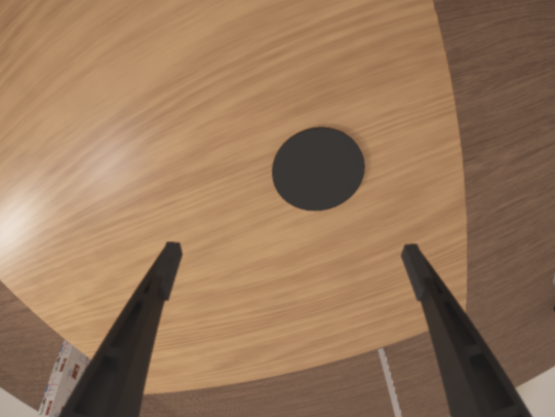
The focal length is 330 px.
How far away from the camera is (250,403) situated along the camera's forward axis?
2.331m

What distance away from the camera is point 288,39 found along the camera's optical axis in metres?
0.249

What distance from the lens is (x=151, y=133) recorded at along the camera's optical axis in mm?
292

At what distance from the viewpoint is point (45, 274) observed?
1.321 feet

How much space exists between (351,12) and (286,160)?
14.8 centimetres

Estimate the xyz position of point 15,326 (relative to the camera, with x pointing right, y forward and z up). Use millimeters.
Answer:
(-1887, 1754, -865)

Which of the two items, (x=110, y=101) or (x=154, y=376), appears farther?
(x=154, y=376)

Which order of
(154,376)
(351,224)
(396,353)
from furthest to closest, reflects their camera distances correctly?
(396,353)
(154,376)
(351,224)

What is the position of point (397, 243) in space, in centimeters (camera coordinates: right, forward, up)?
(14.8, 38.7, -4.4)

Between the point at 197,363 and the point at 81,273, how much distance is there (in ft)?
0.867

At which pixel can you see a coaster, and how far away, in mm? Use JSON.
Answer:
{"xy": [318, 168], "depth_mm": 318}

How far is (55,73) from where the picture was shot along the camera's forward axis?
0.813 feet

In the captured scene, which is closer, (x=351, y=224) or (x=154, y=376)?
(x=351, y=224)

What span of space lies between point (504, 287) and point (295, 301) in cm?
186.5

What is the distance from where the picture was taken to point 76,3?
0.213 m

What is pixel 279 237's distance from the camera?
371 mm

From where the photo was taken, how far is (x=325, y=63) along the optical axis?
0.262m

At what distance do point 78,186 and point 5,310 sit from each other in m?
2.241
